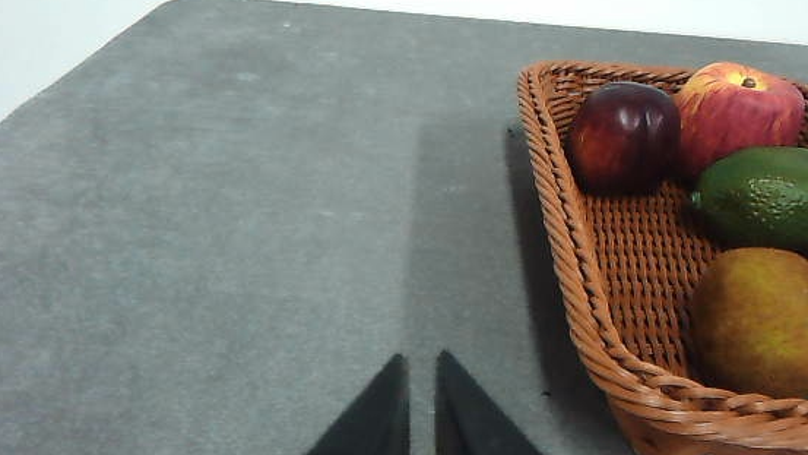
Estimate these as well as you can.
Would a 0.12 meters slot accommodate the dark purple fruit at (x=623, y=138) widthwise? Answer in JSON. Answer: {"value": true}
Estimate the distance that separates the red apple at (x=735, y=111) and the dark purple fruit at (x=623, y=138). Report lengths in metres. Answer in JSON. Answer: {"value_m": 0.062}
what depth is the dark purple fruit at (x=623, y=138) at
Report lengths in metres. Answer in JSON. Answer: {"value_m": 0.362}
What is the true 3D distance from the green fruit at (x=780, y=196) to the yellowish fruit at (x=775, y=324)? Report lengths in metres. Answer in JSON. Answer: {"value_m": 0.105}
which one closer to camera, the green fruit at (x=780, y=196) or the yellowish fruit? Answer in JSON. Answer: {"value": "yellowish fruit"}
